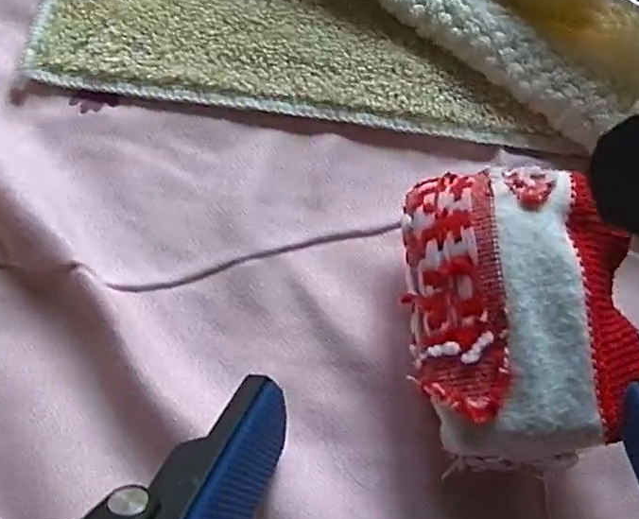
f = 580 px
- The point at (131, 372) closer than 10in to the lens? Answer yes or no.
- Yes.
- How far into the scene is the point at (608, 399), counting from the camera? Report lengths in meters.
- 0.103m.
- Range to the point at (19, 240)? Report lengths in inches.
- Maybe 5.3in.
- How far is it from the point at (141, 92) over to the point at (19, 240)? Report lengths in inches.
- Around 2.1in, point to point.
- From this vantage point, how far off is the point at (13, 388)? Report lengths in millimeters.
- Somewhere near 125mm.
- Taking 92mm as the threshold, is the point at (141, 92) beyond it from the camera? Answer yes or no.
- Yes.
